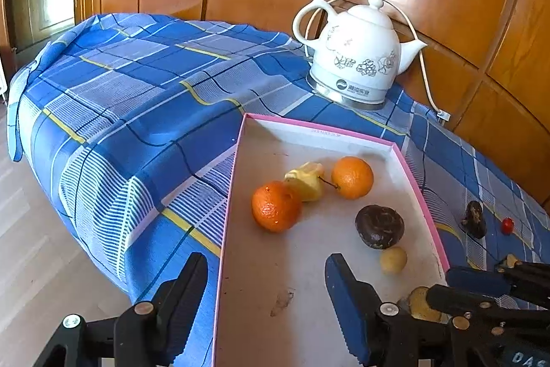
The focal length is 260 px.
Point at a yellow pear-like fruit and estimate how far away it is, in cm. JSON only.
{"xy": [303, 178], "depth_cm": 21.4}
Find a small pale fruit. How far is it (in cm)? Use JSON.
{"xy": [394, 258], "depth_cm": 18.4}
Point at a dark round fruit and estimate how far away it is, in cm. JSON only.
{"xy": [380, 226], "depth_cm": 19.9}
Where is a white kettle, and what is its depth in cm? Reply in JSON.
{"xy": [359, 57], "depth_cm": 33.9}
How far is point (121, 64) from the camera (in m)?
0.393
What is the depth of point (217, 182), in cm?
23.5
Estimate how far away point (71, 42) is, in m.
0.435
